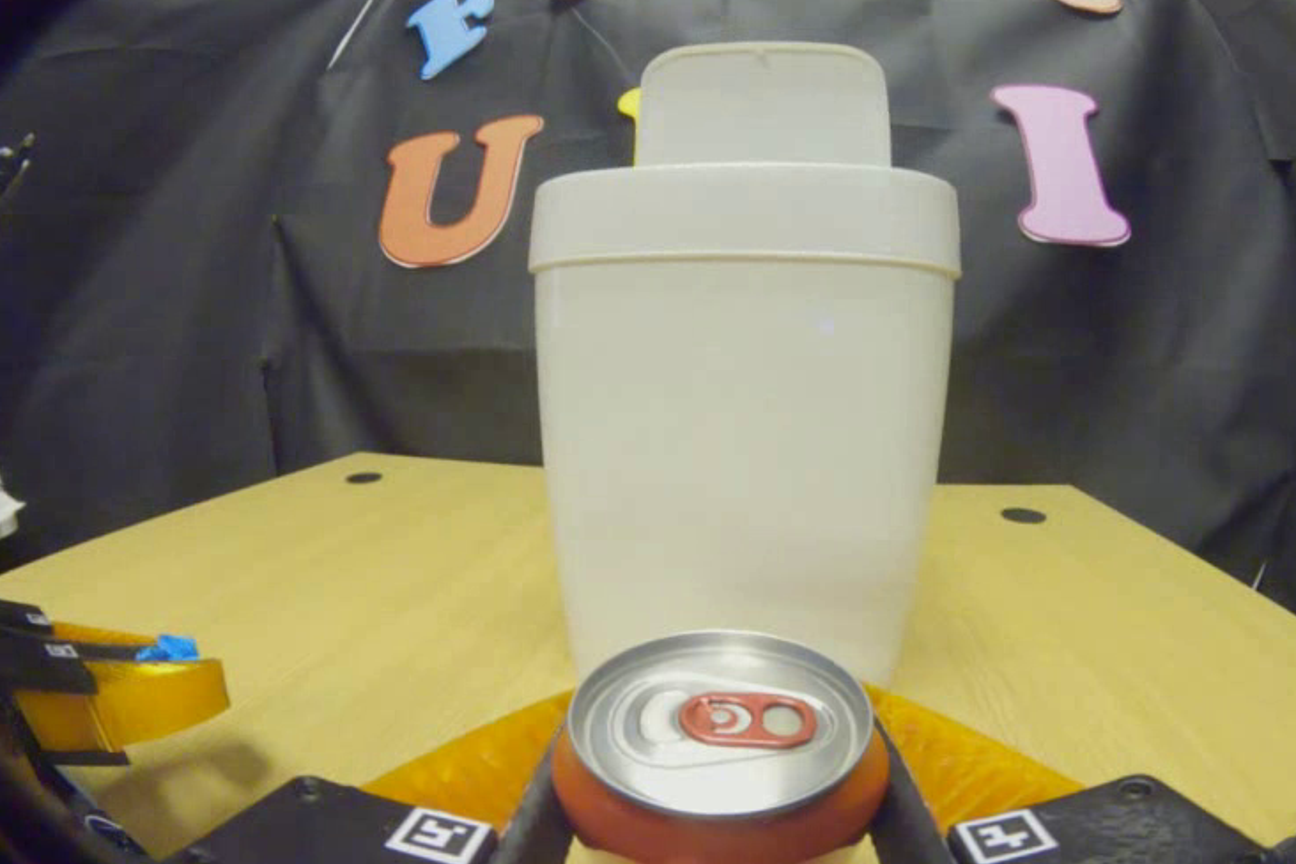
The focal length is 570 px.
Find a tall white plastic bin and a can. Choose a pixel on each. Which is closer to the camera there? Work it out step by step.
Tall white plastic bin: pixel (740, 261), depth ≈ 21.6 cm
Can: pixel (716, 748), depth ≈ 9.1 cm
Compare the depths: 9.1 < 21.6
Closer to the camera: can
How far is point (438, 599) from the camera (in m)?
0.369
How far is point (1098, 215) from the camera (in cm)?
56.1
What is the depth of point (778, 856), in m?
0.072
